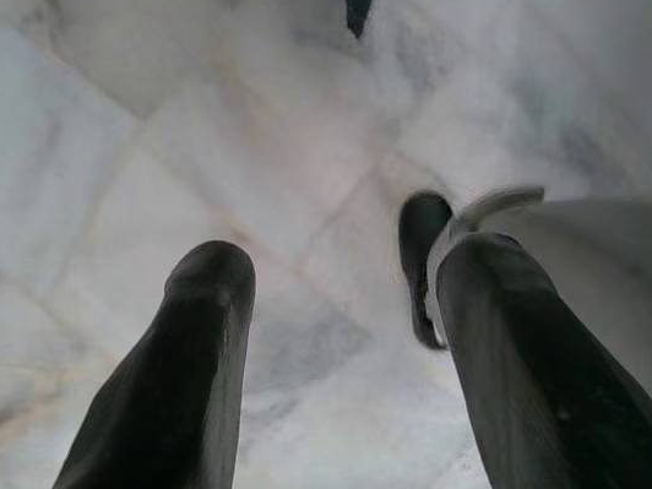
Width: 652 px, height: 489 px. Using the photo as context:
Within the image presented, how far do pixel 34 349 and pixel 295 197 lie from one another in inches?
16.02

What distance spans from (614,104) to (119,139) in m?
0.599

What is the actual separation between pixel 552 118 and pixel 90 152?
570mm

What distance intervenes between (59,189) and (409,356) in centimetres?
50.0

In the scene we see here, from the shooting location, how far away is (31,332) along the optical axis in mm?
644

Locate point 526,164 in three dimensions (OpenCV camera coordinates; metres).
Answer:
(0.239, -0.095, 0.595)

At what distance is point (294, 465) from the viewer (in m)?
0.631

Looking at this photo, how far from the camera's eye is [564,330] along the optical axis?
68 millimetres

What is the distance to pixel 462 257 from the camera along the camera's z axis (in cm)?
9.5

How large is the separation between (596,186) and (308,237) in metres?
0.347

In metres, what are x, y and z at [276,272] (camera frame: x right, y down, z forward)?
(-0.062, 0.036, 0.617)

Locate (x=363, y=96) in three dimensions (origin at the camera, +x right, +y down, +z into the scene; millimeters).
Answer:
(45, -178, 595)

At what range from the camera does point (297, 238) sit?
0.612m

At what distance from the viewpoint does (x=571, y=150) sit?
590 mm

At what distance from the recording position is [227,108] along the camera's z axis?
604mm

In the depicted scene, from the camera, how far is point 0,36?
2.029ft

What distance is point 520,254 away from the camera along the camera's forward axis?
0.299ft

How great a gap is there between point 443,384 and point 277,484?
0.249 metres
